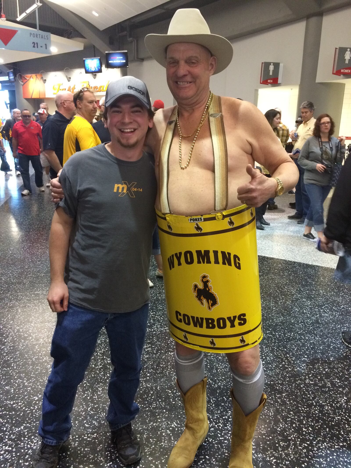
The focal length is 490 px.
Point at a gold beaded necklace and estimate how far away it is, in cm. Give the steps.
Location: (195, 131)
Endpoints: (180, 167), (210, 90)
Size in pixels = √((210 - 180)² + (167 - 90)²) = 83 px
Real size ≈ 34.0 cm
Distance = focal length × real size / size in pixels = 490 × 34.0 / 83 = 200.7 cm
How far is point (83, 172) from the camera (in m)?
1.94
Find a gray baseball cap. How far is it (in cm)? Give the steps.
Location: (128, 90)
Endpoints: (106, 89), (148, 92)
Size in pixels = √((148 - 106)² + (92 - 89)²) = 42 px
Real size ≈ 16.2 cm
Distance = focal length × real size / size in pixels = 490 × 16.2 / 42 = 189.0 cm
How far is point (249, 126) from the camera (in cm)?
197.6
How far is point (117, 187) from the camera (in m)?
1.94
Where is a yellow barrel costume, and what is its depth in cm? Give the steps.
Location: (210, 260)
Endpoints: (214, 96), (220, 352)
Size in pixels = √((220 - 214)² + (352 - 96)²) = 256 px
Real size ≈ 102.7 cm
Distance = focal length × real size / size in pixels = 490 × 102.7 / 256 = 196.6 cm
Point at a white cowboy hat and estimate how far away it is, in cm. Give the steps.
Location: (190, 33)
Endpoints: (148, 34), (231, 45)
Size in pixels = √((231 - 148)² + (45 - 34)²) = 84 px
Real size ≈ 33.6 cm
Distance = focal length × real size / size in pixels = 490 × 33.6 / 84 = 196.0 cm
